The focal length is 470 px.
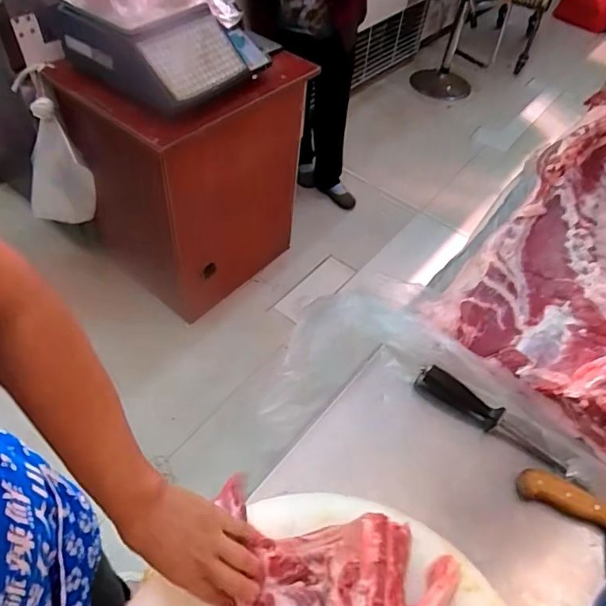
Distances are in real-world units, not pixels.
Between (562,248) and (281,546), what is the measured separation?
71.7cm

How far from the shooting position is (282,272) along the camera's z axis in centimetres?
202.1

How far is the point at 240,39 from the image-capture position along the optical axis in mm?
1258

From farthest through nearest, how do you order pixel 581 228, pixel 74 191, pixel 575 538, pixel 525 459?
pixel 74 191, pixel 581 228, pixel 525 459, pixel 575 538

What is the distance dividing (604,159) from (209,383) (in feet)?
4.23

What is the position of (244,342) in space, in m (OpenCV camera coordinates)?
(-0.208, 0.142, 1.696)

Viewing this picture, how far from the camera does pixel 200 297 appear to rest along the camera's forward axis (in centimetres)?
170.1

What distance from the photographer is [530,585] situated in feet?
2.06

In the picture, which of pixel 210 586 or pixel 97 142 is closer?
pixel 210 586

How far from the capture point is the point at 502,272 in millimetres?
828

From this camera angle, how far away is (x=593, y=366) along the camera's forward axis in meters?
0.70

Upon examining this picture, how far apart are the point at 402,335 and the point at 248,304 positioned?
1.20 m

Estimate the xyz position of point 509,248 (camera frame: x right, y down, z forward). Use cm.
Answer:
(37.7, -9.9, 87.4)

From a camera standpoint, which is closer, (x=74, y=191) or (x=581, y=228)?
(x=581, y=228)

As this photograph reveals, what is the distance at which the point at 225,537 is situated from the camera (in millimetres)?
453

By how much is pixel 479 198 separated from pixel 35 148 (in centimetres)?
213.0

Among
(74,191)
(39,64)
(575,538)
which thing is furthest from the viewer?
(74,191)

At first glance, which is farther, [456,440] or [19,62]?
[19,62]

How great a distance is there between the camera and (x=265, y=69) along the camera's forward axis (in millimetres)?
1305

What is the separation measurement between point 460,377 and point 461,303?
0.13 metres

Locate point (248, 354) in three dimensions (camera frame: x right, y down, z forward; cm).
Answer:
(-19.2, 18.2, 167.5)

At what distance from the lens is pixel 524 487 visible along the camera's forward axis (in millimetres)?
666

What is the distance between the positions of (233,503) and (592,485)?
49.0cm
